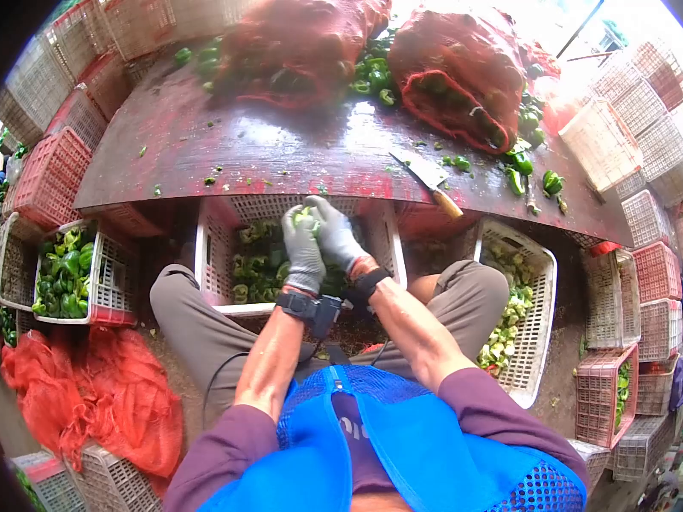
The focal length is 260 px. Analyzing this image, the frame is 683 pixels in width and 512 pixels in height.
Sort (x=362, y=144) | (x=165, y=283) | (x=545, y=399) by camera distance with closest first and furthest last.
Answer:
(x=165, y=283) → (x=362, y=144) → (x=545, y=399)

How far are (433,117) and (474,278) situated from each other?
48.2 centimetres

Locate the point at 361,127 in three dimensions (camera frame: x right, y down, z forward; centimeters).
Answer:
(4.8, -35.6, 66.1)

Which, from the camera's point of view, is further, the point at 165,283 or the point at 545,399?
the point at 545,399

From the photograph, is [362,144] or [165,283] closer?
[165,283]

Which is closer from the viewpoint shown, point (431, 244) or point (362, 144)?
point (362, 144)

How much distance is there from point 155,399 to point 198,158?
0.804 meters

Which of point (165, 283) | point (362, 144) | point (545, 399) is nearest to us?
point (165, 283)

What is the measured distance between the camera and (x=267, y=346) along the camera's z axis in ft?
1.187

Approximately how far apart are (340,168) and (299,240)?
0.282 m

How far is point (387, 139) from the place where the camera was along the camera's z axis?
661 millimetres

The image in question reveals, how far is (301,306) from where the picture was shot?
0.395 metres

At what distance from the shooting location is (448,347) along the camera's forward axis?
1.068ft

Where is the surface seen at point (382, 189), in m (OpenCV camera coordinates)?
(0.096, -0.159, 0.606)

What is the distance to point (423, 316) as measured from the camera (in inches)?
14.61

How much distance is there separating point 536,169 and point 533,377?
2.360 feet

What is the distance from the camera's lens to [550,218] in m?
0.645

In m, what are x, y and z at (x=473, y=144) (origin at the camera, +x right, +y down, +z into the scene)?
(0.386, -0.340, 0.665)

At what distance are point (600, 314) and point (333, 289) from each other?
1.360 meters

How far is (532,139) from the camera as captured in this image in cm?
72.1

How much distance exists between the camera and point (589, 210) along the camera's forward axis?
0.687 m

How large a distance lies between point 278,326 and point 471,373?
0.905 feet

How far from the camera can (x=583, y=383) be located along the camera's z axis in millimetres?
758
